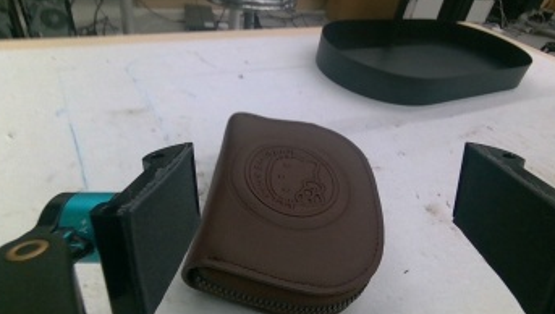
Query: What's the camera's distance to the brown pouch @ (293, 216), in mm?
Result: 160 millimeters
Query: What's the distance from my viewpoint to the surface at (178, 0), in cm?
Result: 228.8 centimeters
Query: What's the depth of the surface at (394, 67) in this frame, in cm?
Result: 40.8 centimeters
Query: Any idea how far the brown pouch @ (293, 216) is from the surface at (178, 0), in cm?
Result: 244.7 centimeters
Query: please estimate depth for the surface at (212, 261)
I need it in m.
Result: 0.140 meters
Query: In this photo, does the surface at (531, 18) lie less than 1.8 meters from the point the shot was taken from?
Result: no
